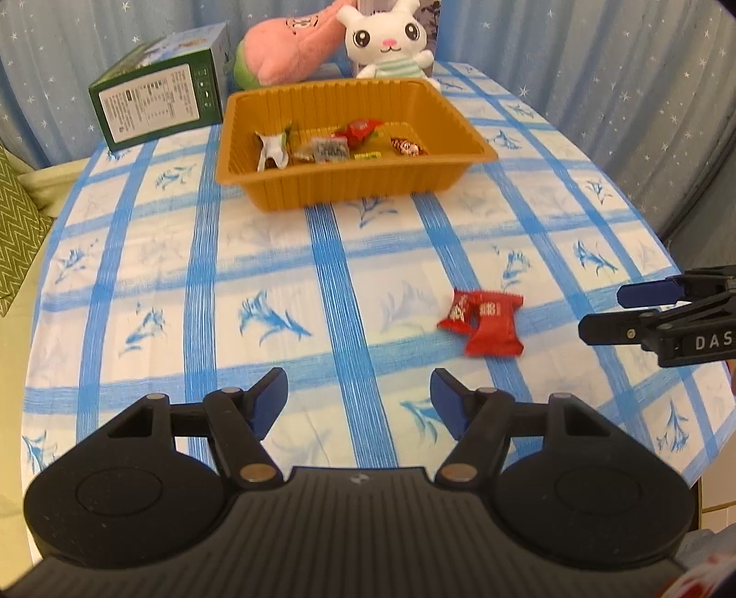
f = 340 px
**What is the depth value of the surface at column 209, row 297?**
Looks like 0.283 m.

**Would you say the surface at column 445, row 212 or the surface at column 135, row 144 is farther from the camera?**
The surface at column 135, row 144 sits farther back.

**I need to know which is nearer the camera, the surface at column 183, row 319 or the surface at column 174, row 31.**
I'd say the surface at column 183, row 319.

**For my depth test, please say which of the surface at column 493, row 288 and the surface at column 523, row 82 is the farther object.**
The surface at column 523, row 82 is the farther one.

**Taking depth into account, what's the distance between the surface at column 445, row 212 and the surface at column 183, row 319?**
Roughly 0.281 m in a straight line.

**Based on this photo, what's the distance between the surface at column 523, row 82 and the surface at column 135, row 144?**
roughly 0.866 m

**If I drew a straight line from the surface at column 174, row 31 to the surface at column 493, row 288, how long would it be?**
0.855 m or so.

